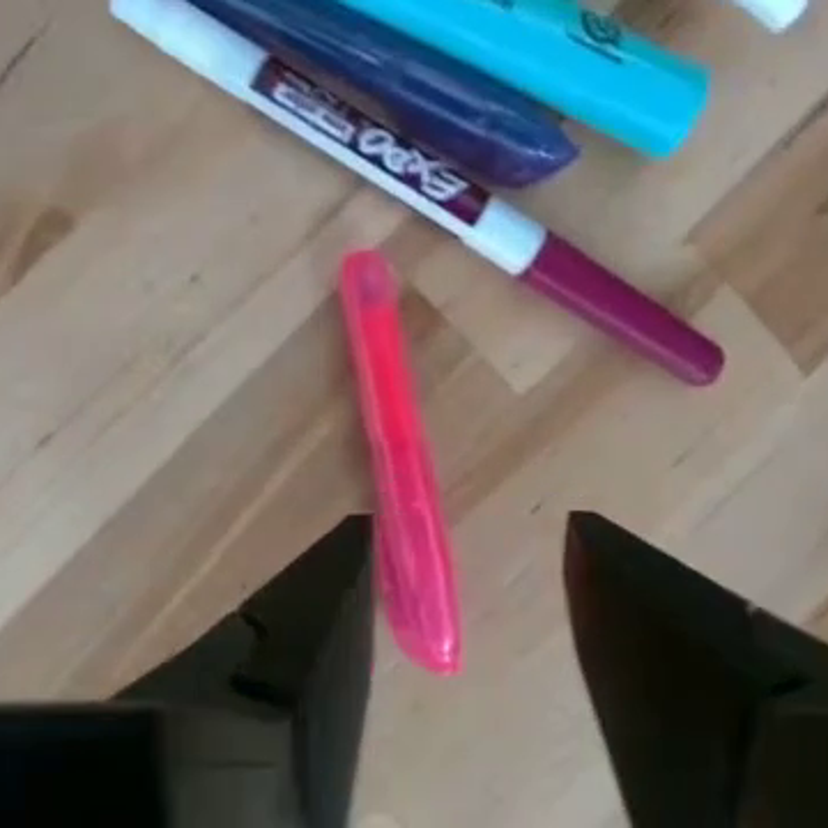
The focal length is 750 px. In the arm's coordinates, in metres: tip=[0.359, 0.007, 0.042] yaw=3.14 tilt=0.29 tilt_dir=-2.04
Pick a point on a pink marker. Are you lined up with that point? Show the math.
Pink marker: pixel (410, 537)
Going straight down, the gripper lands at: (425, 480)
Offset right in the image ≈ -0.003 m
Offset up in the image ≈ -0.012 m
Image right, in the arm's axes = (cos(yaw), sin(yaw)) = (cos(3.14), sin(3.14)) = (-1.000, 0.002)
Image up, in the arm's axes = (-sin(yaw), cos(yaw)) = (-0.002, -1.000)
Move = offset right × image right + offset up × image up = -0.003 × (-1.000, 0.002) + (-0.012) × (-0.002, -1.000) = (0.003, 0.012) m
Goal = tip + move = (0.359, 0.007) + (0.003, 0.012) = (0.362, 0.019) m
Length of the move = √(0.003² + 0.012²) = 0.012 m
Lined up (within 0.02 m)? 0.012 < 0.02, so yes
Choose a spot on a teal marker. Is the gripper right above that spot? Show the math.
Teal marker: pixel (543, 44)
Going straight down, the gripper lands at: (425, 480)
Offset right in the image ≈ 0.019 m
Offset up in the image ≈ 0.082 m
Image right, in the arm's axes = (cos(yaw), sin(yaw)) = (cos(3.14), sin(3.14)) = (-1.000, 0.002)
Image up, in the arm's axes = (-sin(yaw), cos(yaw)) = (-0.002, -1.000)
Move = offset right × image right + offset up × image up = 0.019 × (-1.000, 0.002) + 0.082 × (-0.002, -1.000) = (-0.019, -0.082) m
Goal = tip + move = (0.359, 0.007) + (-0.019, -0.082) = (0.340, -0.075) m
Length of the move = √((-0.019)² + (-0.082)²) = 0.084 m
Lined up (within 0.02 m)? 0.084 ≥ 0.02, so no
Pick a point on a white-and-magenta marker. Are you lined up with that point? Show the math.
White-and-magenta marker: pixel (523, 249)
Going straight down, the gripper lands at: (425, 480)
Offset right in the image ≈ 0.018 m
Offset up in the image ≈ 0.047 m
Image right, in the arm's axes = (cos(yaw), sin(yaw)) = (cos(3.14), sin(3.14)) = (-1.000, 0.002)
Image up, in the arm's axes = (-sin(yaw), cos(yaw)) = (-0.002, -1.000)
Move = offset right × image right + offset up × image up = 0.018 × (-1.000, 0.002) + 0.047 × (-0.002, -1.000) = (-0.018, -0.047) m
Goal = tip + move = (0.359, 0.007) + (-0.018, -0.047) = (0.341, -0.040) m
Length of the move = √((-0.018)² + (-0.047)²) = 0.050 m
Lined up (within 0.02 m)? 0.050 ≥ 0.02, so no
